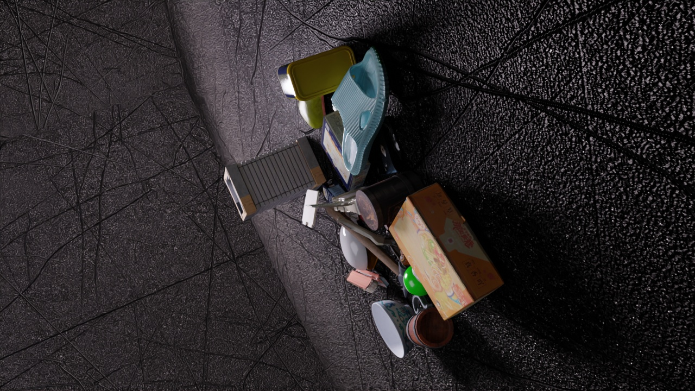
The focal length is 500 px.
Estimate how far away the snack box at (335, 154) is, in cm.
112.5
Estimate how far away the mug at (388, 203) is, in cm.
94.2
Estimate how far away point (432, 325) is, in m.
1.032
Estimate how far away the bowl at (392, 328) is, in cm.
122.0
